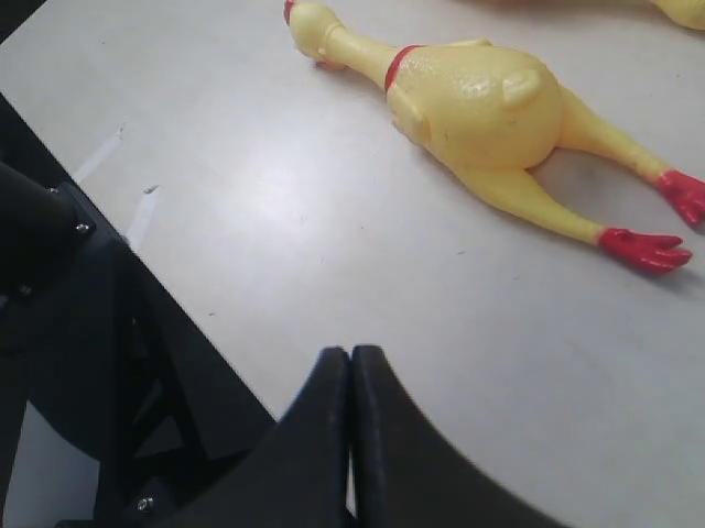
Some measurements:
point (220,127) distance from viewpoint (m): 0.524
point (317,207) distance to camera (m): 0.433
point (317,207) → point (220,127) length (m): 0.158
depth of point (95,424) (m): 0.425
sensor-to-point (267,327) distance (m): 0.399
